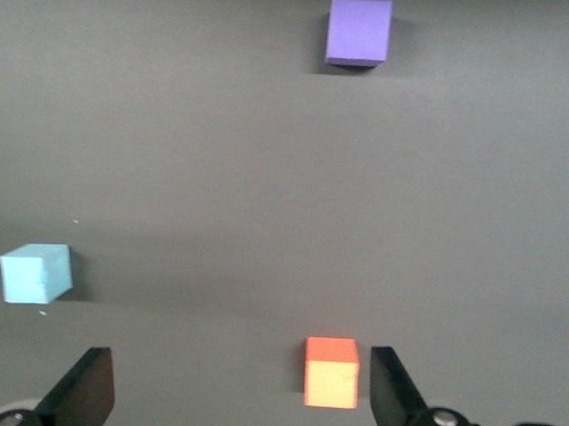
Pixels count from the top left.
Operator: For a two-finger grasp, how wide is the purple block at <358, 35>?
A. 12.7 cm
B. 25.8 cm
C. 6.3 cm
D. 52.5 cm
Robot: C. 6.3 cm
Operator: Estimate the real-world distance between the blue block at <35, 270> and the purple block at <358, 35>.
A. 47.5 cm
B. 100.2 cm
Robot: A. 47.5 cm
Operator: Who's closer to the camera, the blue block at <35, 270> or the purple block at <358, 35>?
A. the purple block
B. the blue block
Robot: A. the purple block
